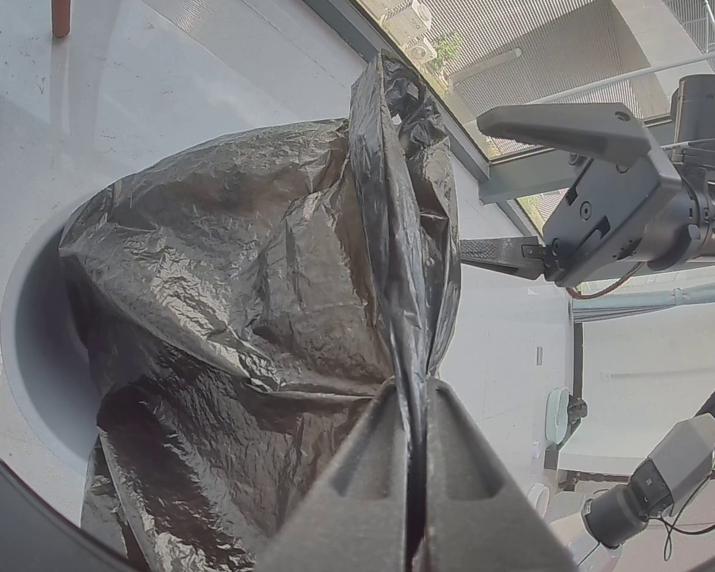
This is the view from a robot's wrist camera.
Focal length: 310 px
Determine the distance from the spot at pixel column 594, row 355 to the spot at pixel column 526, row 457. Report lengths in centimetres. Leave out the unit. 171.8
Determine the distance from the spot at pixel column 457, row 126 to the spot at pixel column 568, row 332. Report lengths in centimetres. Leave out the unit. 243.9
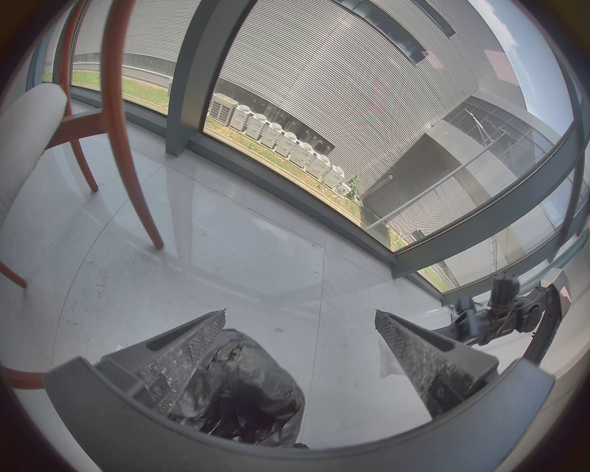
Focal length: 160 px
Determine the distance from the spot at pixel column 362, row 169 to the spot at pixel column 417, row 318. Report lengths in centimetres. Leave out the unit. 122.8
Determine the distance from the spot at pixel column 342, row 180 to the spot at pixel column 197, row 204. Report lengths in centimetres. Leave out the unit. 61.6
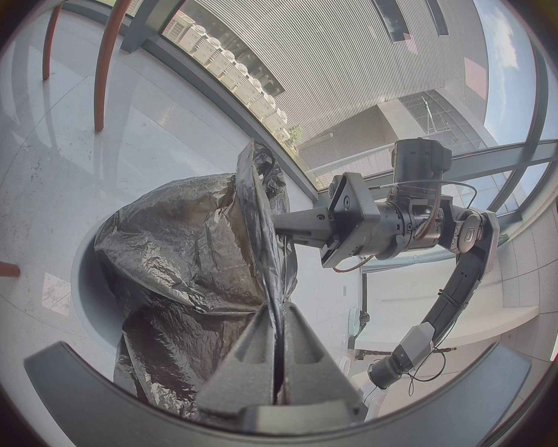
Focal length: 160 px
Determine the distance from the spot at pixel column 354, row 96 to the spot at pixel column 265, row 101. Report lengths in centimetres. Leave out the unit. 43.8
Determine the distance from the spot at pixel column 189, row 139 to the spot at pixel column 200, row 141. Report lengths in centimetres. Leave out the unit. 4.7
